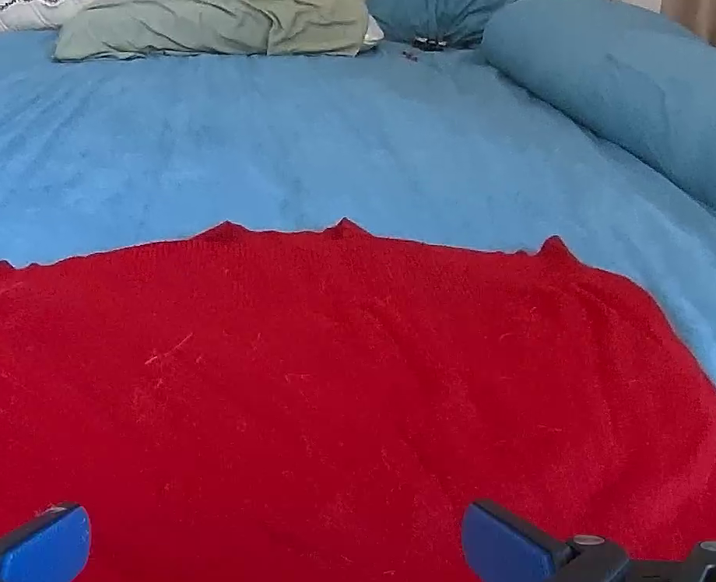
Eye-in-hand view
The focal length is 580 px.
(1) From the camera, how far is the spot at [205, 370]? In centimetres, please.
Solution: about 27.5 cm
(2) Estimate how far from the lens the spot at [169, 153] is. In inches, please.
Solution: about 21.2 in
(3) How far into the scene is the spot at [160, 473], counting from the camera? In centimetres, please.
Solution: about 21.7 cm
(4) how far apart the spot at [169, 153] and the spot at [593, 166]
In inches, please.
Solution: about 18.9 in
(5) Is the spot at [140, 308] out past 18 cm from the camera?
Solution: yes
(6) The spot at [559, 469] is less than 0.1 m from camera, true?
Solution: no
